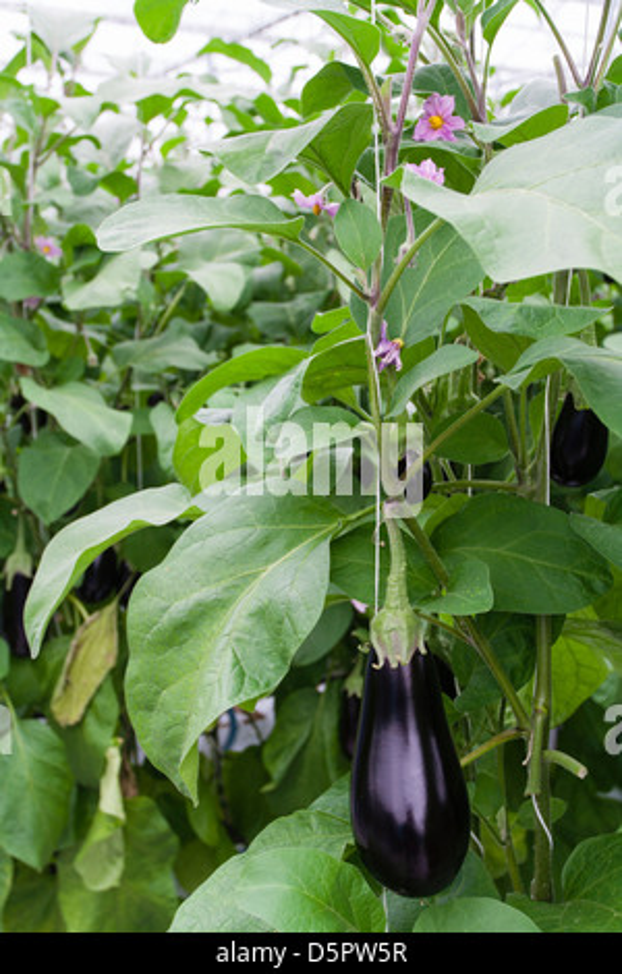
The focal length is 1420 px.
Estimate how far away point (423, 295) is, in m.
1.057
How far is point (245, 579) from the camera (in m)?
1.062
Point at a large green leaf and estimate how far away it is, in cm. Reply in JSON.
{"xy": [222, 620], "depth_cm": 104.3}
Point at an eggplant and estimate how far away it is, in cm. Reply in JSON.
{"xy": [407, 782], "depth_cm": 94.5}
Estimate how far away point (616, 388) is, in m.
1.007
